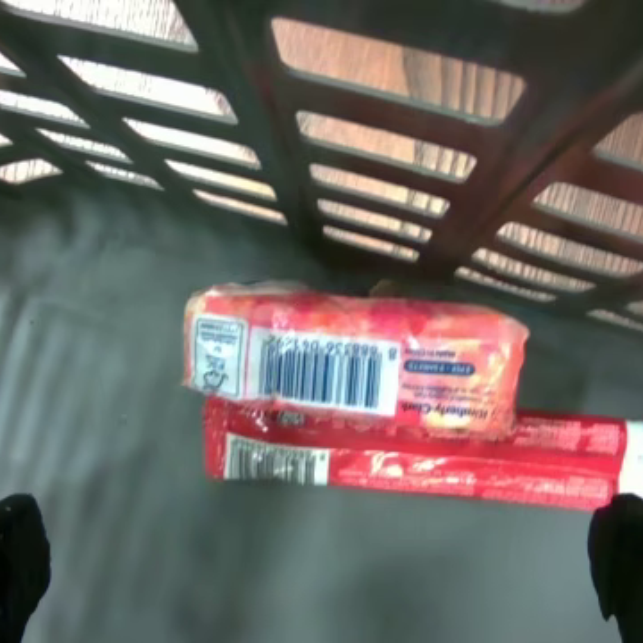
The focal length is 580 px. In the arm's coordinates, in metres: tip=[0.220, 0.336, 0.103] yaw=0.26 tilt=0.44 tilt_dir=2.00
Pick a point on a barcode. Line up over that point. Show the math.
Barcode: pixel (258, 461)
Where the gripper would land: (344, 432)
Offset right in the picture ≈ -0.026 m
Offset up in the picture ≈ -0.011 m
Picture right, in the arm's axes = (cos(yaw), sin(yaw)) = (cos(0.26), sin(0.26)) = (0.966, 0.257)
Picture up, in the arm's axes = (-sin(yaw), cos(yaw)) = (-0.257, 0.966)
Move = offset right · picture right + offset up · picture up = -0.026 · (0.966, 0.257) + (-0.011) · (-0.257, 0.966) = (-0.022, -0.017) m
Target = tip + move = (0.220, 0.336) + (-0.022, -0.017) = (0.198, 0.319) m
Distance to move = √((-0.022)² + (-0.017)²) = 0.028 m
Already lined up (within 0.02 m)? 0.028 ≥ 0.02, so no
